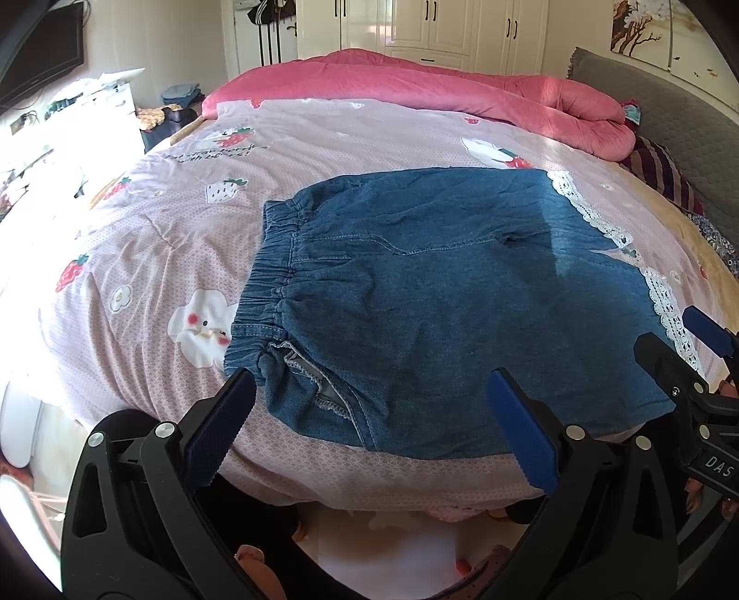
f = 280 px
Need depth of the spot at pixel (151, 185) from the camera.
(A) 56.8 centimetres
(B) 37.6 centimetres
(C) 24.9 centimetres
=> B
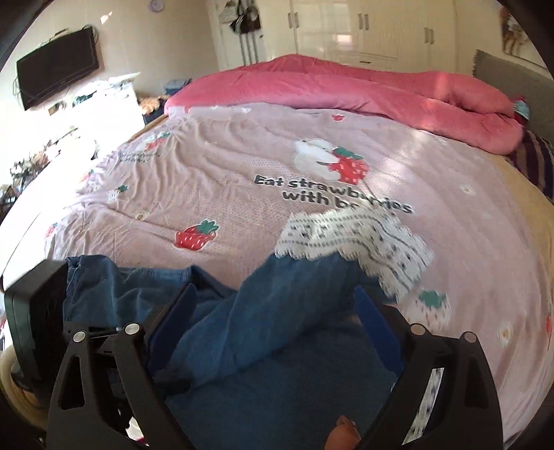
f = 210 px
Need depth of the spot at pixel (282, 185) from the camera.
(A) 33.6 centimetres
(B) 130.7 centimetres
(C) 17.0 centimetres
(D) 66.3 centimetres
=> A
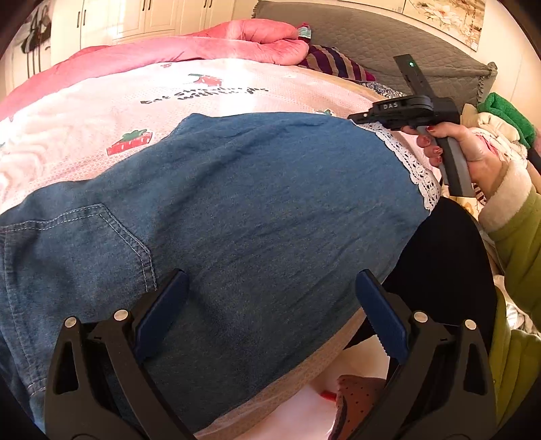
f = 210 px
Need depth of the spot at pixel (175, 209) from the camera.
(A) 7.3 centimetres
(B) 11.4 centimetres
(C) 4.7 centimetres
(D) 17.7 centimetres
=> B
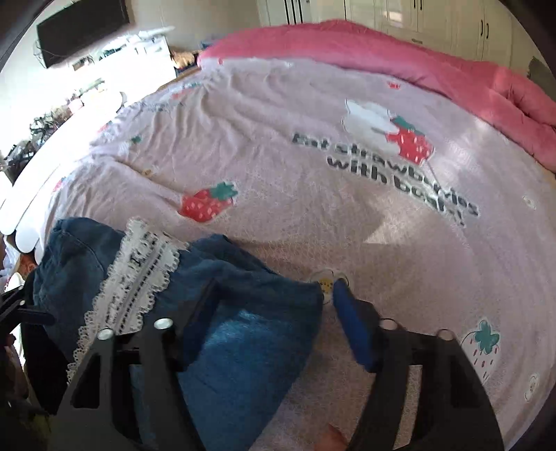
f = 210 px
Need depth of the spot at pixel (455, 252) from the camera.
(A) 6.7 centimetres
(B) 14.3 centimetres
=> B
